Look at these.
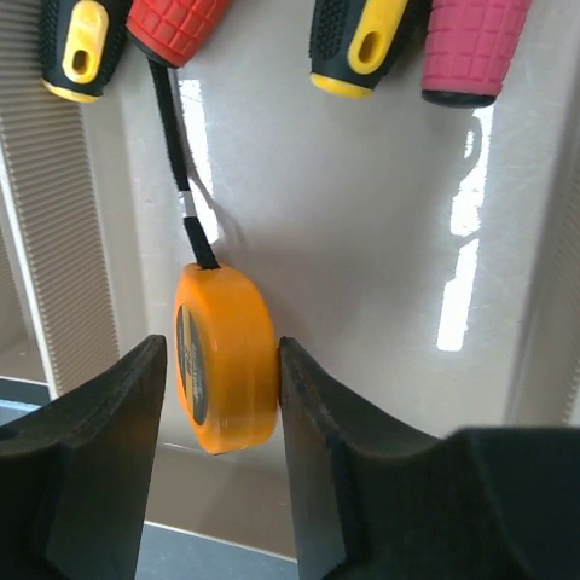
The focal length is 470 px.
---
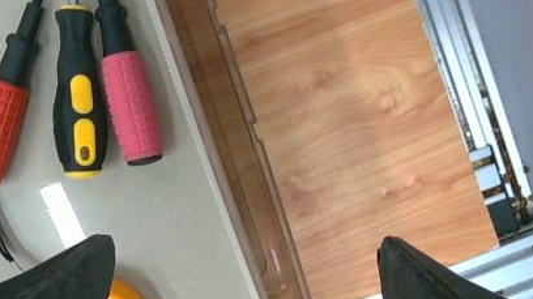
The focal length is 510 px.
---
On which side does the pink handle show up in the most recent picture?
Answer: left
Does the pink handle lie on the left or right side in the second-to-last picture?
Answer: right
